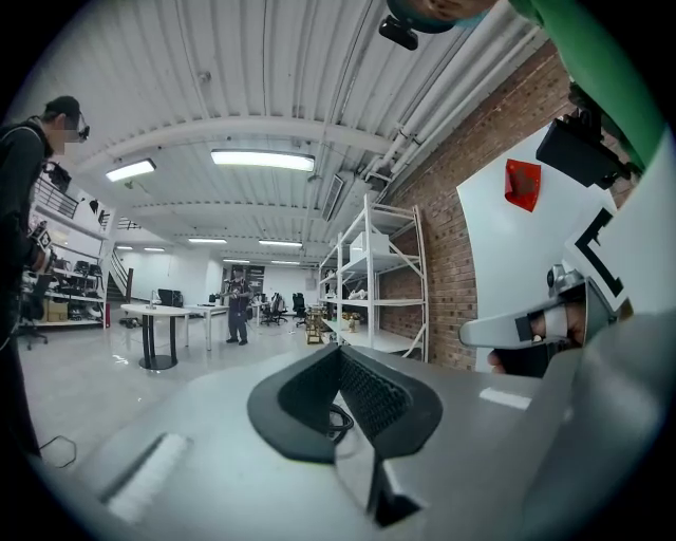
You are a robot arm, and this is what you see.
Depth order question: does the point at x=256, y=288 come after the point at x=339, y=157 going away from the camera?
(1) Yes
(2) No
(1)
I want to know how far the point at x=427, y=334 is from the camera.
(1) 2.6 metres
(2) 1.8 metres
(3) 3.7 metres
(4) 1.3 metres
(4)
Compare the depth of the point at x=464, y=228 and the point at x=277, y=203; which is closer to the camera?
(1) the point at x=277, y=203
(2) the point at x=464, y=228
(2)
